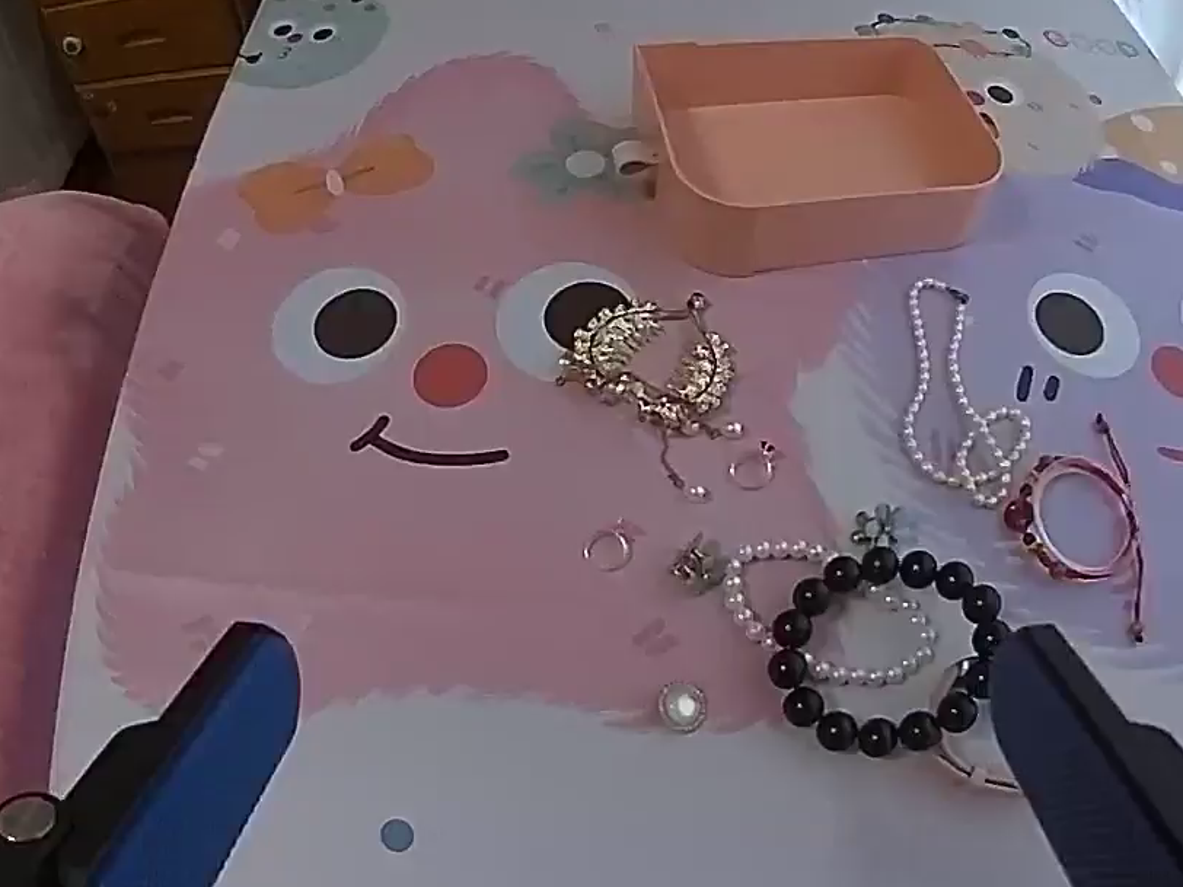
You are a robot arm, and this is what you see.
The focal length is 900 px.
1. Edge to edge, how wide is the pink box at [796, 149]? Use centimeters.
18.4 centimeters
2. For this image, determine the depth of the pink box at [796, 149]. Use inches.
19.3 inches
